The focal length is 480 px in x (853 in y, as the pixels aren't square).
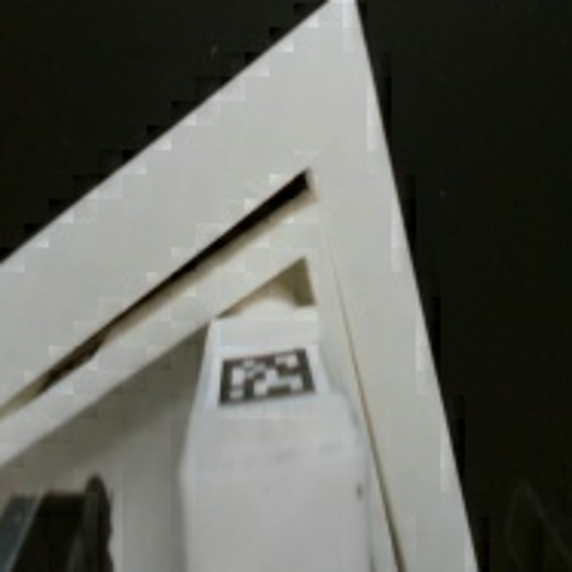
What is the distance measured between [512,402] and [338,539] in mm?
117

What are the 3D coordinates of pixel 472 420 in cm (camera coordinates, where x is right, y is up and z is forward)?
(6.6, -2.7, 17.4)

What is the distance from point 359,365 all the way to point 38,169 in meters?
0.107

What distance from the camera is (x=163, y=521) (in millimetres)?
169

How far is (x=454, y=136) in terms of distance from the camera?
16.1cm

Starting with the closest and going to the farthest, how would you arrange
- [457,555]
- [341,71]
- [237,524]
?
1. [237,524]
2. [341,71]
3. [457,555]

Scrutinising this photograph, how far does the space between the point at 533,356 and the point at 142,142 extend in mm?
140

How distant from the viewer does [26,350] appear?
133mm

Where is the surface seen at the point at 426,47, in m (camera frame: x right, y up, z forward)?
(0.045, 0.043, 0.157)

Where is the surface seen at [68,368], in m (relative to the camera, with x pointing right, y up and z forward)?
(-0.062, -0.013, 0.137)

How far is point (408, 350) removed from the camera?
14.0 cm

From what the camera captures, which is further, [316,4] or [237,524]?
[316,4]

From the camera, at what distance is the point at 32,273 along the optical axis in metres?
0.131

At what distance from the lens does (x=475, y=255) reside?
0.546 ft

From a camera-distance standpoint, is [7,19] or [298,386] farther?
[7,19]

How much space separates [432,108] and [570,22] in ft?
0.155

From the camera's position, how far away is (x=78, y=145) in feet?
0.502

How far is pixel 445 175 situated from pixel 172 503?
0.112 m

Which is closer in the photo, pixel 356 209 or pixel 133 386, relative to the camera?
pixel 356 209

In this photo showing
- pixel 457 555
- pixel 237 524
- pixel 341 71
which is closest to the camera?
pixel 237 524

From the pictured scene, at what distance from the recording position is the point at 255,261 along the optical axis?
134mm

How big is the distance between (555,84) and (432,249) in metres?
0.050

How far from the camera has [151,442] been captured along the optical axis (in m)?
0.166
